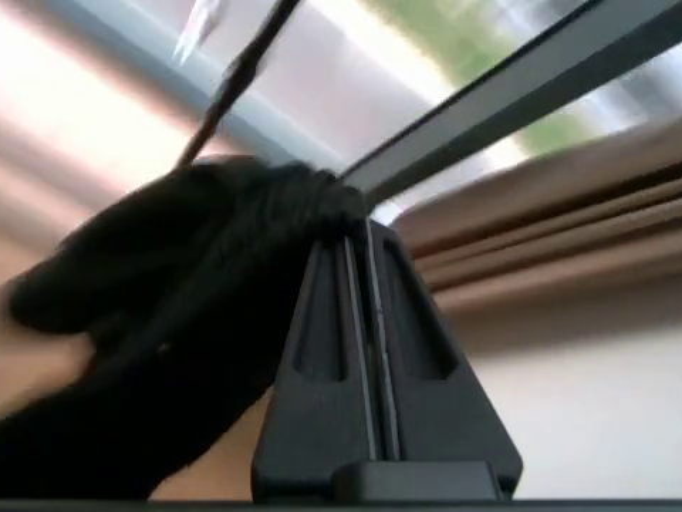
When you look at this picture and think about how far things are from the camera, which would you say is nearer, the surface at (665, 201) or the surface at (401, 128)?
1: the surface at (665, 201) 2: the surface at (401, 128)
1
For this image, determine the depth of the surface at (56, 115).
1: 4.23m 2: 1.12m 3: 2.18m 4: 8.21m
2
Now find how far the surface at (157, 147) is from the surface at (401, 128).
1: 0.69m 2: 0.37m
1
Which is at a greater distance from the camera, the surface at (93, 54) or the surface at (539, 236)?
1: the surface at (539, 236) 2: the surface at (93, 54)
2
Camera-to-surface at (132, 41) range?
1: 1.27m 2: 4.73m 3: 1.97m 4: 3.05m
1
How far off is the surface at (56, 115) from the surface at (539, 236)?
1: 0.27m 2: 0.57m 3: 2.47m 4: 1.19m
4
